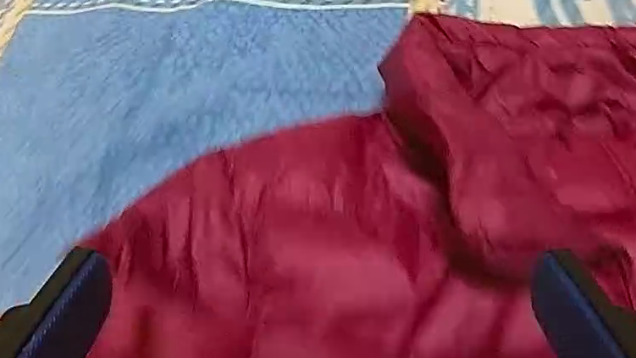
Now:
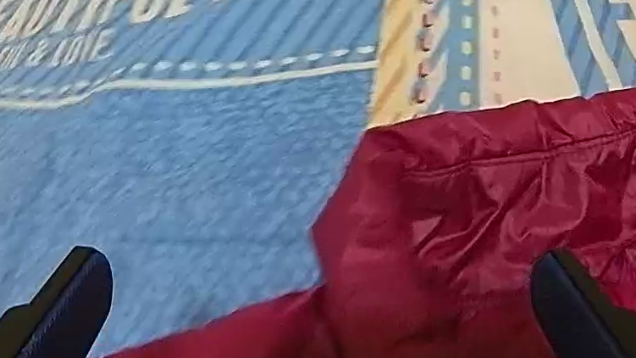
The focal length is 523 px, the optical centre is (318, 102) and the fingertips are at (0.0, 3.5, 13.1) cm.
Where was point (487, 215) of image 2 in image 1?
[484, 79]
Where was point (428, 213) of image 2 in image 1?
[449, 68]
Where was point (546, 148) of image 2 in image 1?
[521, 49]
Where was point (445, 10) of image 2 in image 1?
out of view
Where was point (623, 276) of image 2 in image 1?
[570, 132]
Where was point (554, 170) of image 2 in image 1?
[526, 61]
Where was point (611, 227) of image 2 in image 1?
[562, 102]
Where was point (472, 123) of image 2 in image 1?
[476, 26]
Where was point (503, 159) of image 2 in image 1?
[495, 49]
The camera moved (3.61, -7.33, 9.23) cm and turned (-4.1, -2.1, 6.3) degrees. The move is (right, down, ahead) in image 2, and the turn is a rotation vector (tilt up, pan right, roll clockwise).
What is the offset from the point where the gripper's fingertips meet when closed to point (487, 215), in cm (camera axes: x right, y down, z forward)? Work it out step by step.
Match in image 1: (484, 79)
Lens distortion: small
Corrected for the turn = (484, 79) rotated by (4.1, 2.1, -6.3) degrees = (501, 21)
Parallax in y = 21 - 215 = -194 px
Pixels from centre = 21 - 102 = -81 px
Depth = (focal length * move down - pixels from centre * move ahead) / parallax = (523 * (-7.33) - (-81) * 9.23) / (-194) = (-3833.59 - (-747.63)) / (-194) = -3085.96 / (-194) = 15.9 cm
Right of the camera: about 5.4 cm
Down from the camera: about 3.6 cm
Offset = (right, down, depth) - fingertips = (5.4, 3.6, 15.9) - (0.0, 3.5, 13.1) = (5.4, 0.1, 2.8) cm
Between the fingers? no
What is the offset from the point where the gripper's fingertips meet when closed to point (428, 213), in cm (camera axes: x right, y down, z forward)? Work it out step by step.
Match in image 1: (449, 68)
Lens distortion: small
Corrected for the turn = (449, 68) rotated by (4.1, 2.1, -6.3) degrees = (464, 14)
Parallax in y = 14 - 213 = -199 px
Pixels from centre = 14 - 102 = -88 px
Depth = (focal length * move down - pixels from centre * move ahead) / parallax = (523 * (-7.33) - (-88) * 9.23) / (-199) = (-3833.59 - (-812.24)) / (-199) = -3021.35 / (-199) = 15.2 cm
Right of the camera = (x - centre x) * depth / focal length = (428 - 318) * 15.2 / 523 = 3.2 cm
Down from the camera = (y - centre y) * depth / focal length = (213 - 102) * 15.2 / 523 = 3.2 cm
Offset = (right, down, depth) - fingertips = (3.2, 3.2, 15.2) - (0.0, 3.5, 13.1) = (3.2, -0.3, 2.1) cm
Between the fingers? no
